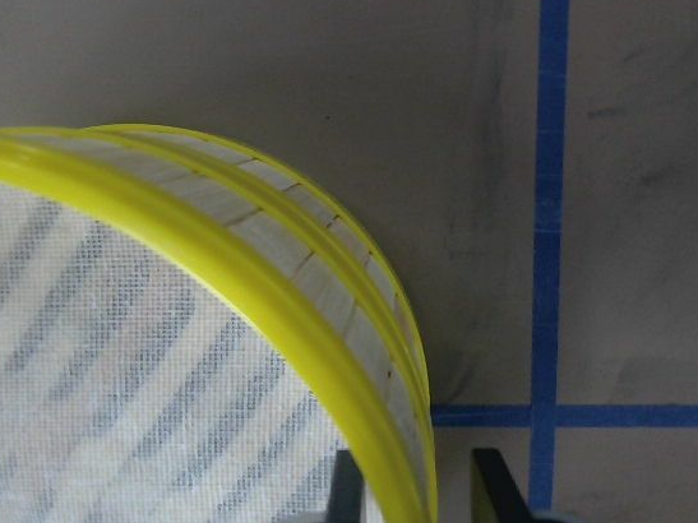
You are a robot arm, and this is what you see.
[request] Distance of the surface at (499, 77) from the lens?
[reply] 211 mm
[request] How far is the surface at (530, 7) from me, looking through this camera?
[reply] 204 mm
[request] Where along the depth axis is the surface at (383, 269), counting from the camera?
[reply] 217 mm
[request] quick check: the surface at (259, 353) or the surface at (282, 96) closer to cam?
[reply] the surface at (259, 353)
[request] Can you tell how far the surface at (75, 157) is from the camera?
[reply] 113 mm
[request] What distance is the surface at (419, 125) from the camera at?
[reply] 218 mm
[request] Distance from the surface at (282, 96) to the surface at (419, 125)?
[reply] 52 mm
